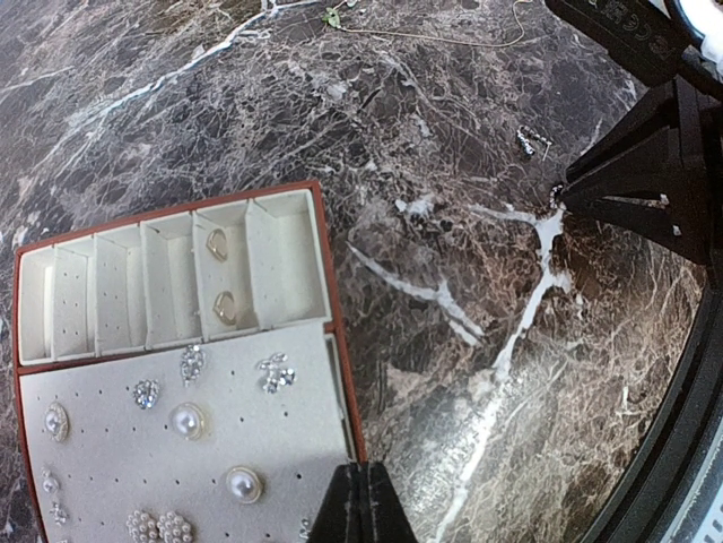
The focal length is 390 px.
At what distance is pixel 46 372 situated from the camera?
11.9cm

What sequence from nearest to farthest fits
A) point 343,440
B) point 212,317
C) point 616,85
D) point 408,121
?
1. point 343,440
2. point 212,317
3. point 408,121
4. point 616,85

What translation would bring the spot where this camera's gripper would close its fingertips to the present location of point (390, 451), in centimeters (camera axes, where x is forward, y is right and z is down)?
(5.5, 1.3, 1.9)

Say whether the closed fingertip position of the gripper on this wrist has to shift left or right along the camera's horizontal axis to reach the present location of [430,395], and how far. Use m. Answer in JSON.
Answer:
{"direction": "right", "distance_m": 0.031}

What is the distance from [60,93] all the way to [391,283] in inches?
10.02

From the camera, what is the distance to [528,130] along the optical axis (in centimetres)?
19.0

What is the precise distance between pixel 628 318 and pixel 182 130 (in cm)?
25.6

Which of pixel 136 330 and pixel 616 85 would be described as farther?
pixel 616 85

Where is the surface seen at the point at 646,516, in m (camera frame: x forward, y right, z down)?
(0.136, 0.157, 0.130)

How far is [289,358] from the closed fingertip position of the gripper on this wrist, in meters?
0.040

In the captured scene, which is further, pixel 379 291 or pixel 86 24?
pixel 86 24

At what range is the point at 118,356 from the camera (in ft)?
0.433

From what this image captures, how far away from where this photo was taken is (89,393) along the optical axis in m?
0.117

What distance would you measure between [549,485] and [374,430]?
88 mm

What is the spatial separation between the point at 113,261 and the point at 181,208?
0.135ft

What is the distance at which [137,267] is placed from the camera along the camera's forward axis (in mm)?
158

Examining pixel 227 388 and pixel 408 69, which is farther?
pixel 408 69

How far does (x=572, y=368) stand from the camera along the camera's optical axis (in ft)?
0.520

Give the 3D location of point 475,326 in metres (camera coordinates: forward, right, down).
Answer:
(0.163, 0.054, 0.023)

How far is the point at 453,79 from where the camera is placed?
0.657 ft

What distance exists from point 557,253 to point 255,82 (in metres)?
0.185

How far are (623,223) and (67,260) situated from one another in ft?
0.859

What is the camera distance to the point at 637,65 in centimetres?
8.3

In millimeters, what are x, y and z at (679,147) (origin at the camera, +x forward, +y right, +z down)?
(98, 117, -45)

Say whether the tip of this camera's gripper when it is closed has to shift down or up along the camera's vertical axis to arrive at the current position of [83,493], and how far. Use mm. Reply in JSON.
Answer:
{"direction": "down", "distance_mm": 28}

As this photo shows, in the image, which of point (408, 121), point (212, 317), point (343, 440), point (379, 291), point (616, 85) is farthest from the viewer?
point (616, 85)

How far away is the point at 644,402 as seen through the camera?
0.154m
